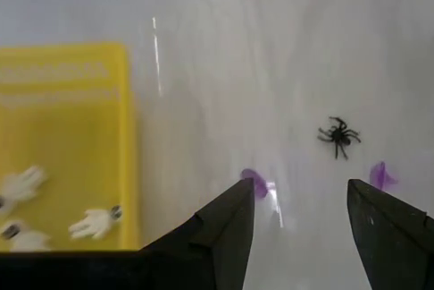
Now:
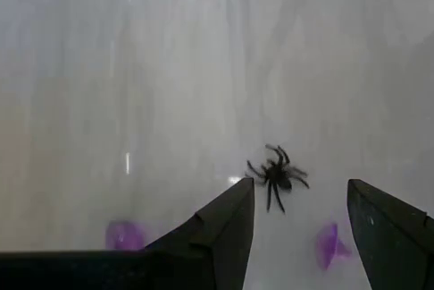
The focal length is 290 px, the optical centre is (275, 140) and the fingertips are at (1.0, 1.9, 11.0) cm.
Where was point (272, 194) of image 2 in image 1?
[338, 147]
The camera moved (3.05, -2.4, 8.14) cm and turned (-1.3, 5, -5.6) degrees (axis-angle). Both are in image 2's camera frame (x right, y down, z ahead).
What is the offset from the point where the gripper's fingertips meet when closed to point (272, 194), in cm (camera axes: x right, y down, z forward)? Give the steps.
Same point in image 1: (338, 147)
Lens distortion: small
With the camera's turn undone = (338, 147) rotated by (1.3, -5, 5.6) degrees = (311, 145)
Disparity in y = 145 - 194 = -49 px
Pixels from centre = 145 - 140 = 5 px
Depth = (focal length * move down - pixels from centre * move ahead) / disparity = (290 * (-2.4) - 5 * 8.14) / (-49) = (-696 - 40.7) / (-49) = -736.7 / (-49) = 15.0 cm
Right of the camera = (x - centre x) * depth / focal length = (272 - 275) * 15.0 / 290 = -0.2 cm
Down from the camera = (y - centre y) * depth / focal length = (194 - 140) * 15.0 / 290 = 2.8 cm
Offset = (right, down, depth) - fingertips = (-0.2, 2.8, 15.0) - (1.0, 1.9, 11.0) = (-1.2, 0.9, 4.0) cm
Between the fingers? no
